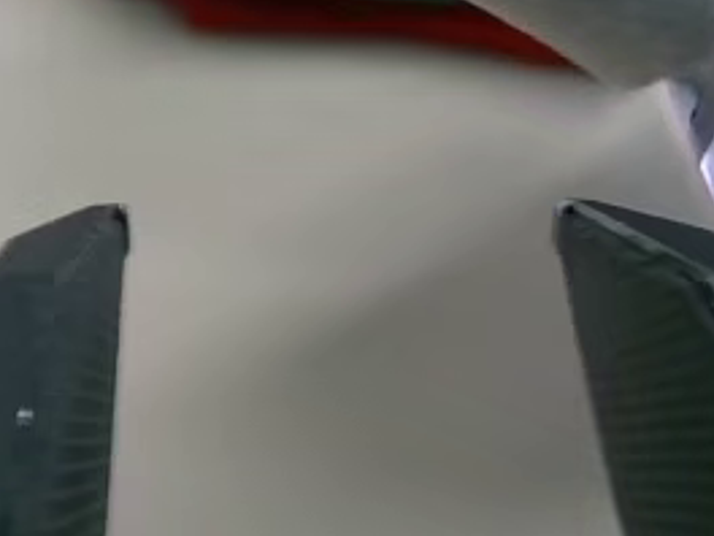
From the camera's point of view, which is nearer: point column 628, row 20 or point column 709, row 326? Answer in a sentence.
The closer one is point column 709, row 326.

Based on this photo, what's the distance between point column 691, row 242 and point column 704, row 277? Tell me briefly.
roughly 1.1 cm

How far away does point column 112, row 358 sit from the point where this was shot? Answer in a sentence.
The camera is 8.5 cm from point column 112, row 358.

